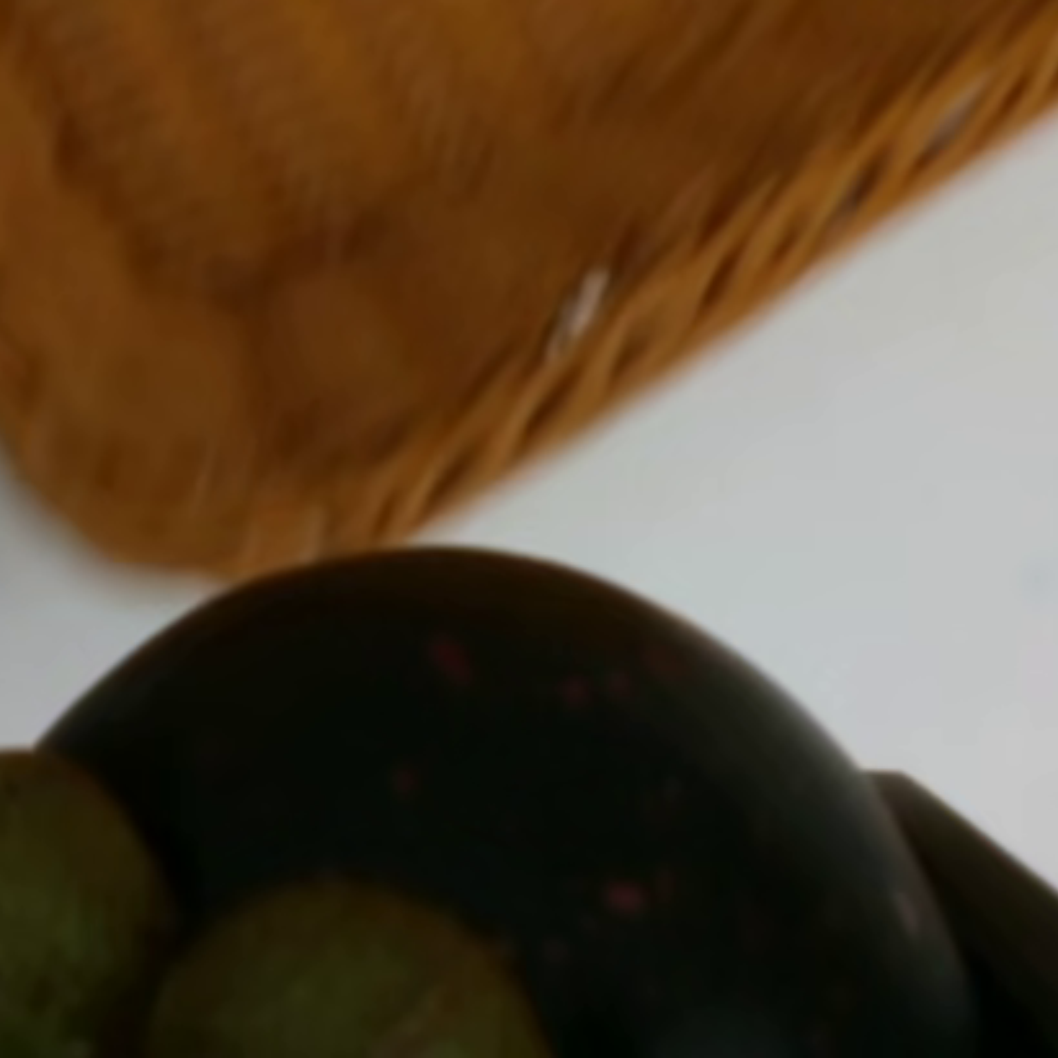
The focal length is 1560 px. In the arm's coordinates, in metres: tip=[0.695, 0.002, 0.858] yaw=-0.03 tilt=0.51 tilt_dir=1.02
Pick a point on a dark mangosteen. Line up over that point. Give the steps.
Dark mangosteen: pixel (532, 788)
Spot straight below the gripper: (417, 828)
Gap right in the picture ≈ -0.006 m (measured in the arm's xy plane; from this camera angle, the point appears right of the landing spot)
Gap up in the picture ≈ 0.011 m
Picture right, in the arm's axes = (cos(yaw), sin(yaw)) = (cos(-0.03), sin(-0.03)) = (1.000, -0.030)
Picture up, in the arm's axes = (-sin(yaw), cos(yaw)) = (0.030, 1.000)
Move = gap right × picture right + gap up × picture up = -0.006 × (1.000, -0.030) + 0.011 × (0.030, 1.000) = (-0.006, 0.011) m
Target = tip + move = (0.695, 0.002) + (-0.006, 0.011) = (0.689, 0.013) m
Length of the move = √((-0.006)² + 0.011²) = 0.013 m
Already lined up (within 0.02 m)? 0.013 < 0.02, so yes
